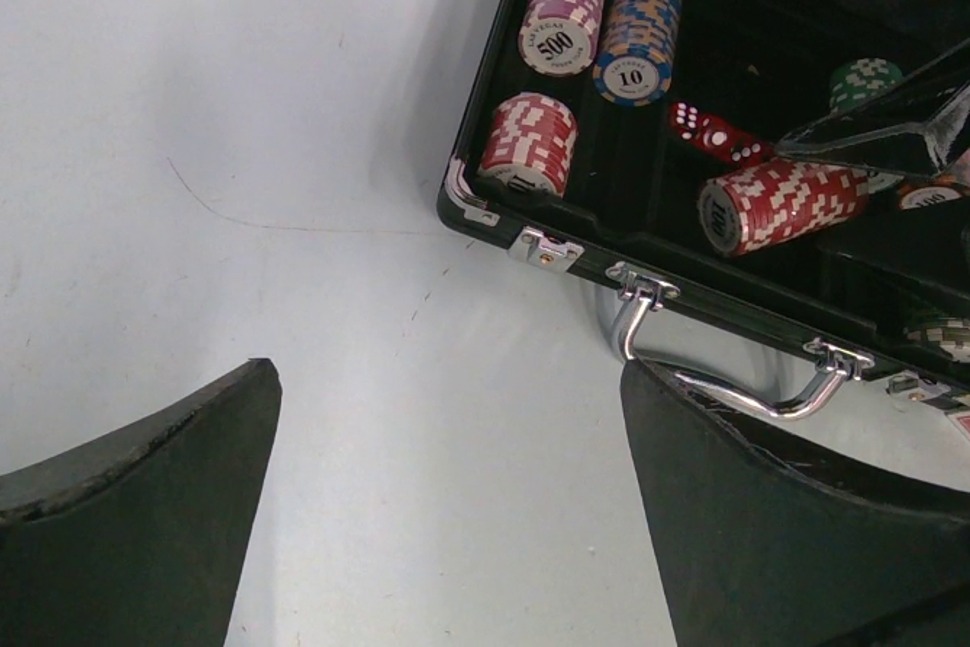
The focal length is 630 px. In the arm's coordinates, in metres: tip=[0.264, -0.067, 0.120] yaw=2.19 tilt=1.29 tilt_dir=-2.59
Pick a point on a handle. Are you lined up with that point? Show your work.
Handle: at (844, 363)
Spot straight below the gripper: (377, 450)
Error right in the image ≈ 0.211 m
Error up in the image ≈ 0.043 m
Image right, in the arm's axes = (cos(yaw), sin(yaw)) = (cos(2.19), sin(2.19)) = (-0.580, 0.814)
Image up, in the arm's axes = (-sin(yaw), cos(yaw)) = (-0.814, -0.580)
Move = error right * image right + error up * image up = 0.211 * (-0.580, 0.814) + 0.043 * (-0.814, -0.580) = (-0.157, 0.147) m
Goal = tip + move = (0.264, -0.067) + (-0.157, 0.147) = (0.107, 0.080) m
Length of the move = sqrt((-0.157)^2 + 0.147^2) = 0.215 m
Lined up (within 0.02 m)? 0.215 >= 0.02, so no
